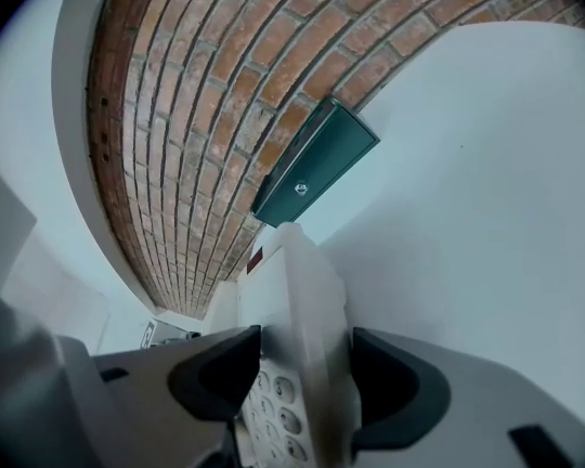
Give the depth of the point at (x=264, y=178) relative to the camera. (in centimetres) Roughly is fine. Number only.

40

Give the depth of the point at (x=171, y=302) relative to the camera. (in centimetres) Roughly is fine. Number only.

154

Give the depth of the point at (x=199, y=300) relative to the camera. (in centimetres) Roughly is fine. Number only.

128

